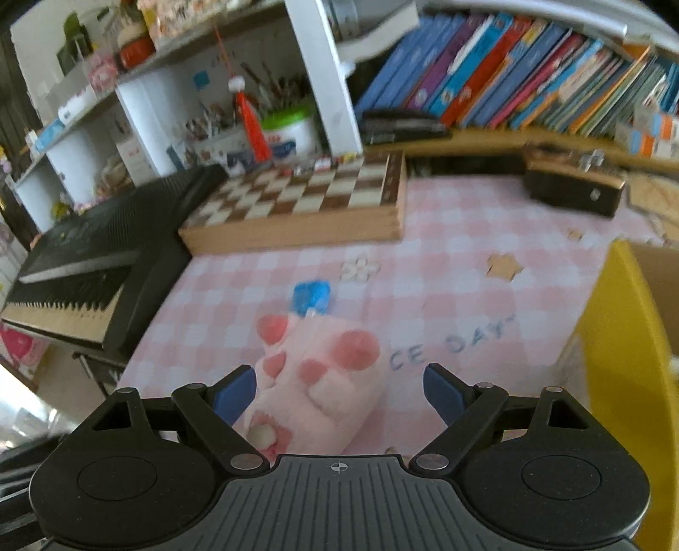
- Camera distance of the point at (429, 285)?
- 10.9in
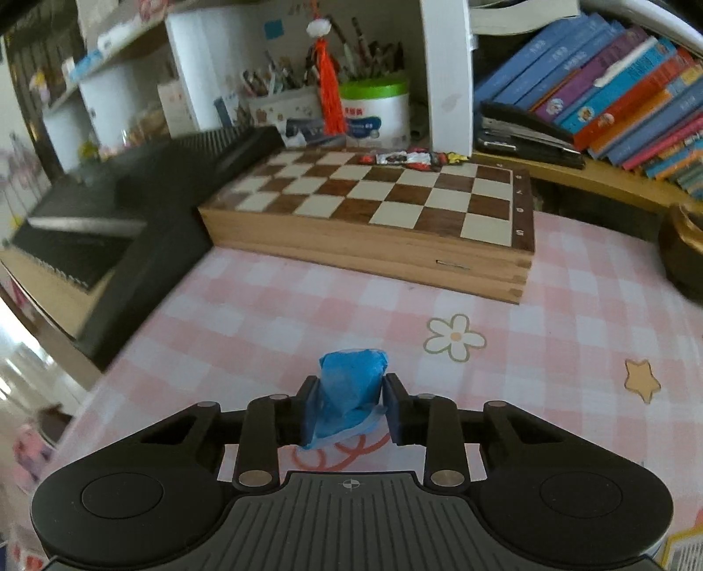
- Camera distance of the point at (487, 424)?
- 3.3in
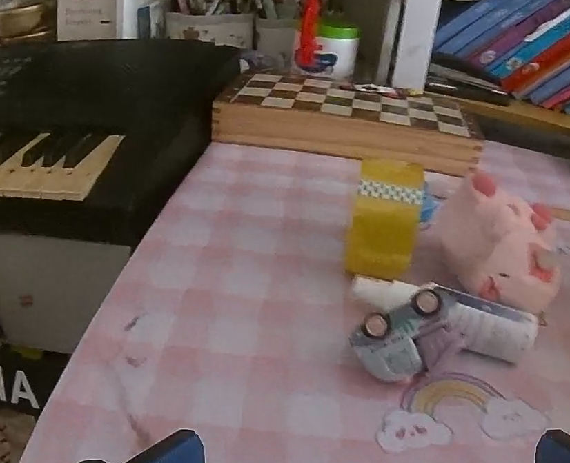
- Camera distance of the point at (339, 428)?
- 10.1in
